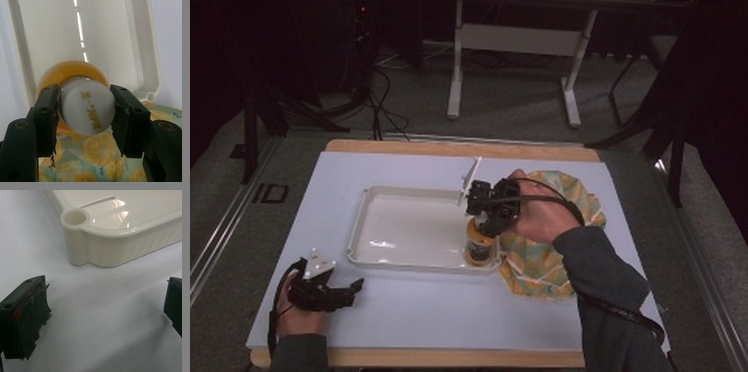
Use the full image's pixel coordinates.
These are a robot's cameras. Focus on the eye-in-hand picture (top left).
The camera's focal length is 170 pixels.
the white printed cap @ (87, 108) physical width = 3.0 cm.
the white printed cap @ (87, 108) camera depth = 9.0 cm.
